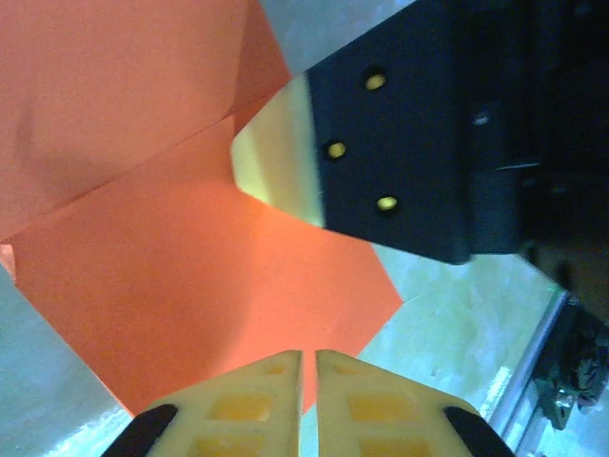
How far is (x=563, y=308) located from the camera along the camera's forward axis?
0.310 meters

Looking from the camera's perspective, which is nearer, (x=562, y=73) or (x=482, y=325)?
(x=562, y=73)

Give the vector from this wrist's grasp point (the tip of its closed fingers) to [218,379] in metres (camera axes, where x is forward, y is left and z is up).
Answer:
(-0.021, 0.018, 0.000)

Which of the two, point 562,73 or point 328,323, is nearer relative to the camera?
point 562,73

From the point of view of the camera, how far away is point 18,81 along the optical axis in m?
0.084

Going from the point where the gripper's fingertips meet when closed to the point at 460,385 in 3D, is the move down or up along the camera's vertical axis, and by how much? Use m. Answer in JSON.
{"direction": "down", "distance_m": 0.060}

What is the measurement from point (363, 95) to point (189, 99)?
2.14 inches

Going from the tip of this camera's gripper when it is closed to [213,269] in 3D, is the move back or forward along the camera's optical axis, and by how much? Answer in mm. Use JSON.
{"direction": "forward", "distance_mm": 20}

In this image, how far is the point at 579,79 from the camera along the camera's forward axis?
0.065 m

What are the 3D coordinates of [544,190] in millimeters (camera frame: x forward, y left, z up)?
(76, -50, 8)

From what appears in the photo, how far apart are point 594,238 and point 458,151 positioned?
3.0 centimetres

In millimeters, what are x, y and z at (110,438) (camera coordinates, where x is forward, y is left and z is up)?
(99, 52, -56)

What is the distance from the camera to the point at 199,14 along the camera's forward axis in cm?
10.9

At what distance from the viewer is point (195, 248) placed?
111mm

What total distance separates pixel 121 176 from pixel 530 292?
281mm

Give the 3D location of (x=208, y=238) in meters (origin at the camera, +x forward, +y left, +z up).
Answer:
(0.114, 0.029, -0.003)

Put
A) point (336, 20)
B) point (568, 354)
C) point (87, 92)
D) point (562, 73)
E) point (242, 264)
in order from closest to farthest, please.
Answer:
point (562, 73) → point (87, 92) → point (242, 264) → point (336, 20) → point (568, 354)

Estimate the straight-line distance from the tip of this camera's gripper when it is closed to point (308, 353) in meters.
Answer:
0.049

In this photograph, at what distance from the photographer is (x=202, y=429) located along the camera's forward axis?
5.8 centimetres

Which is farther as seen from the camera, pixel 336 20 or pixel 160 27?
pixel 336 20

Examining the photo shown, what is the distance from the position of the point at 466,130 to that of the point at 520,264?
216 millimetres

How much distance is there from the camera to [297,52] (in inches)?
5.19

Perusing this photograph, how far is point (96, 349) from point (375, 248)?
0.360ft

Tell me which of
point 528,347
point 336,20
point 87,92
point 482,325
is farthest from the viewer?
point 528,347

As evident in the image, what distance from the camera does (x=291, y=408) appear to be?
0.208 ft

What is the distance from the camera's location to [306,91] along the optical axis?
8.5 centimetres
